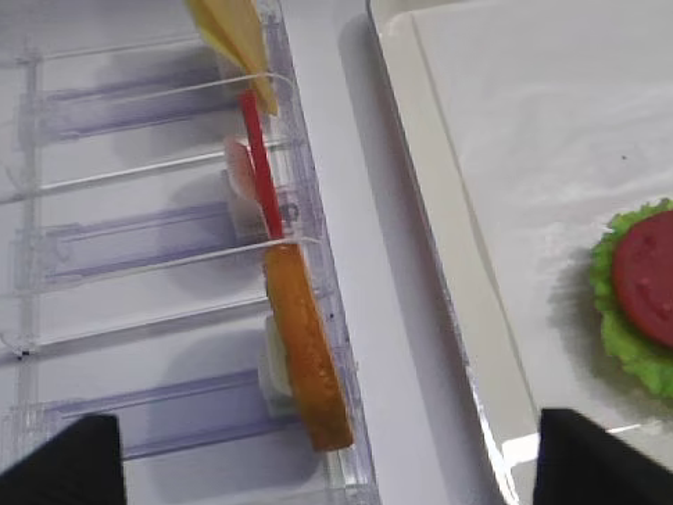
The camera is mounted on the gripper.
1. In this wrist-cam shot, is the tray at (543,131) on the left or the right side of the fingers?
right
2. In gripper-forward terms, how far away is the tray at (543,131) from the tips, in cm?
32.3 centimetres
